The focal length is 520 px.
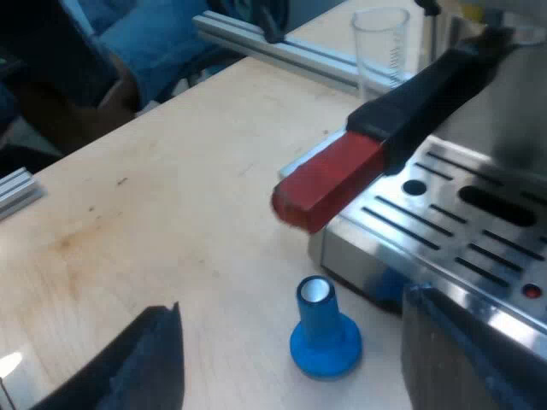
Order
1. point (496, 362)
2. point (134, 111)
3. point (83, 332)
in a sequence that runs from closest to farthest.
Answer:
1. point (496, 362)
2. point (83, 332)
3. point (134, 111)

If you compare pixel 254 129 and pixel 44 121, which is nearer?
pixel 254 129

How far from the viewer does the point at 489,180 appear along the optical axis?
1.257 feet

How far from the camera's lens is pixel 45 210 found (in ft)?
1.768

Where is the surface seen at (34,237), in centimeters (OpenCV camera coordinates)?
(-23.9, 2.3, 51.0)

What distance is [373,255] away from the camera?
357 mm

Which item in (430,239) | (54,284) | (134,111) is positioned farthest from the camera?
(134,111)

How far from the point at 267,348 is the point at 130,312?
12.1cm

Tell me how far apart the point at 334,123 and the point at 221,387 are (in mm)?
318

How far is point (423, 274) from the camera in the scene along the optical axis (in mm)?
336

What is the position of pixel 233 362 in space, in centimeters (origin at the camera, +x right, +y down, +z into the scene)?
(-3.4, 10.6, 37.5)

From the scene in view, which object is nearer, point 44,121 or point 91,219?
point 91,219

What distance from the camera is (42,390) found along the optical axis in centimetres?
38.2

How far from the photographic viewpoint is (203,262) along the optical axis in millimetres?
450

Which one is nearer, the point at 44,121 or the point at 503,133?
the point at 503,133

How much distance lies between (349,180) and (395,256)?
0.523 feet

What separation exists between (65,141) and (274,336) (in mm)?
918

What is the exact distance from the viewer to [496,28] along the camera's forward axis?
25.3cm

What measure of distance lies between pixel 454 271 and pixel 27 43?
0.264 metres

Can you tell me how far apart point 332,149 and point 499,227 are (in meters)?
0.184

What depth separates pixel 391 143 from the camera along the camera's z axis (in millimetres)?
213

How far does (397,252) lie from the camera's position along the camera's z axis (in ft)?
1.152

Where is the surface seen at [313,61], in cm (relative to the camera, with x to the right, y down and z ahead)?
(3.8, -18.2, 62.3)
